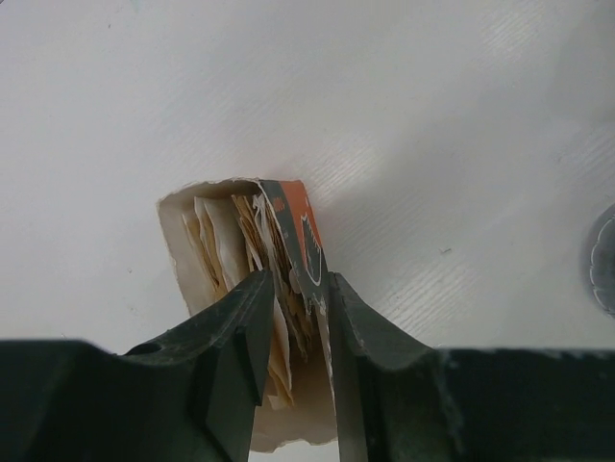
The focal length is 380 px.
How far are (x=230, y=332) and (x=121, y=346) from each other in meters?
0.302

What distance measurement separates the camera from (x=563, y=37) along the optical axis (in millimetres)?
275

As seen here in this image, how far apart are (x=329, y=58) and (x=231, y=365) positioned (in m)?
0.273

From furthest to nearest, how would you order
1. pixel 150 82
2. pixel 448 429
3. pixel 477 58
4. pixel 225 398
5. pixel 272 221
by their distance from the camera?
pixel 150 82, pixel 477 58, pixel 272 221, pixel 225 398, pixel 448 429

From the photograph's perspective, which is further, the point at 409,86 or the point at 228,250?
the point at 409,86

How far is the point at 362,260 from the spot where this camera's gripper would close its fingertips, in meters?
0.163

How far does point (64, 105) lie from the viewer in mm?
317

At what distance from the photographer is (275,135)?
30.3cm

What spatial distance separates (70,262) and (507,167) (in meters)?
0.375

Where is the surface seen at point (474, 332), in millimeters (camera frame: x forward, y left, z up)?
(303, -132, -79)

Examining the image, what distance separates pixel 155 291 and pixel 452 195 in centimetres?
26.0

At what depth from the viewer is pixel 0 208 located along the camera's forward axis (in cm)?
33.1

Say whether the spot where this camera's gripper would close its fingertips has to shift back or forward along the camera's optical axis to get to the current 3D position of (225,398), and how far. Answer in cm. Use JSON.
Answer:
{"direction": "back", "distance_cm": 7.9}

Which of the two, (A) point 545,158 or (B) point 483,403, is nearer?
(B) point 483,403

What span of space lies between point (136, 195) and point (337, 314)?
0.274m

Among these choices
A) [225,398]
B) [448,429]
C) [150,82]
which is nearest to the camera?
[448,429]

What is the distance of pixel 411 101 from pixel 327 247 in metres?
0.132

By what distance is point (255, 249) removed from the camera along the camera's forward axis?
18.1 centimetres

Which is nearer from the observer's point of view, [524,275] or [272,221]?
[272,221]

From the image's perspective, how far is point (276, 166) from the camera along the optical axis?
0.305 metres

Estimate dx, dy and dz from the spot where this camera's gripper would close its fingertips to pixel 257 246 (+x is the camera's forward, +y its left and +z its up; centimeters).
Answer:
(3.1, 2.2, 1.0)

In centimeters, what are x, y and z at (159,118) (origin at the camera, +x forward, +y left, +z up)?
(31.0, 12.7, 9.6)

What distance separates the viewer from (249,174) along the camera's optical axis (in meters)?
0.308

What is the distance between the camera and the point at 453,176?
0.293m

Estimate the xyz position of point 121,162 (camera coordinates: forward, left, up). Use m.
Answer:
(0.317, 0.161, 0.061)

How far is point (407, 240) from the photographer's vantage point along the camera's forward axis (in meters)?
0.301

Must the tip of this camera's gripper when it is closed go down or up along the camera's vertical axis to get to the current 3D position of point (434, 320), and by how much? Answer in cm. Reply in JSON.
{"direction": "down", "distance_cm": 5.4}
